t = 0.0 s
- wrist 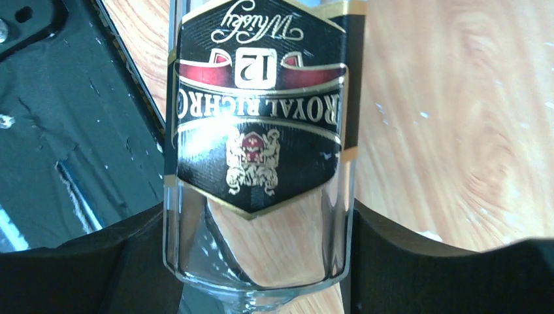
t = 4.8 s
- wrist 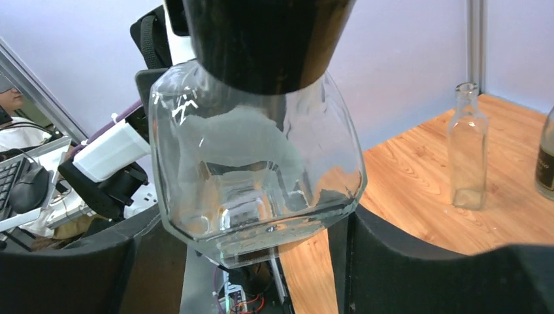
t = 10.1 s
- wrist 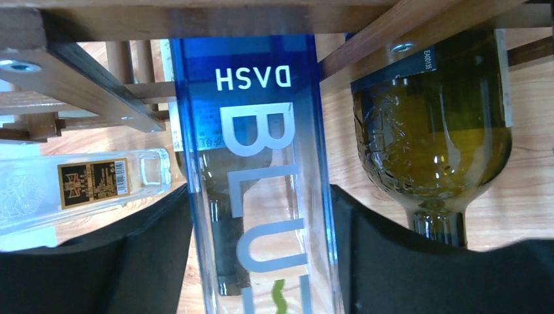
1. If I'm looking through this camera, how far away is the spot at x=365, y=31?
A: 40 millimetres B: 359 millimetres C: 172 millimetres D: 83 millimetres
D
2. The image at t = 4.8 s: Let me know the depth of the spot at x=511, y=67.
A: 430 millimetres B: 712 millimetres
B
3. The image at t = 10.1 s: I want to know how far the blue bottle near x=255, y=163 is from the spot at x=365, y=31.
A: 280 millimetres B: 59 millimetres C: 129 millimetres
B
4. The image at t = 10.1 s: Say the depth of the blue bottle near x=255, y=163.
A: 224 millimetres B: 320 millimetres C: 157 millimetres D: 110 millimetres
D
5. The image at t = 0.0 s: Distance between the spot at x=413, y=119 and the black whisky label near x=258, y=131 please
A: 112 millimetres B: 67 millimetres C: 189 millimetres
A
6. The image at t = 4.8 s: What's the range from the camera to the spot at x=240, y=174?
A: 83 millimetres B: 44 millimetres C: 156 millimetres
A
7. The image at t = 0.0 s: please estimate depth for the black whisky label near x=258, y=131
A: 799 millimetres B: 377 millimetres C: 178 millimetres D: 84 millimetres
D
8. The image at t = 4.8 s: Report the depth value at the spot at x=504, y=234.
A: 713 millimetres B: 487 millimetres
B
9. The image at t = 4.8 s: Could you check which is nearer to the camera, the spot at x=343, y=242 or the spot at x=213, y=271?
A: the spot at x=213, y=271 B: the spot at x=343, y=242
B
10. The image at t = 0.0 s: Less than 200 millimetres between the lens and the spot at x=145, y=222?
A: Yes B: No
A
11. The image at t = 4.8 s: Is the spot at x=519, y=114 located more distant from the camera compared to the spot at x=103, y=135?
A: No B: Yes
B
